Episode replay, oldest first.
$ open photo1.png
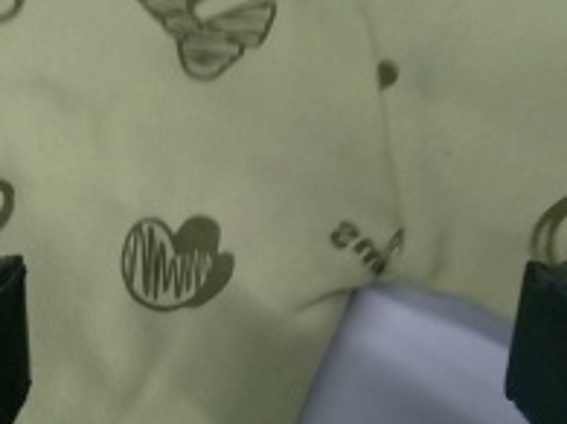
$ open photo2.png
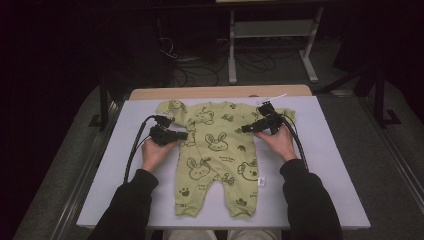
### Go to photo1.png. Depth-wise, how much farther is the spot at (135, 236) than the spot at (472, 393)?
2.2 centimeters

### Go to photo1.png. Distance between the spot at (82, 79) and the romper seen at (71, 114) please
1.1 centimeters

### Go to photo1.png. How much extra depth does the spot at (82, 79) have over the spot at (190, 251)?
2.8 centimeters

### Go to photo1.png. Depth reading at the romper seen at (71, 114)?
16.5 centimeters

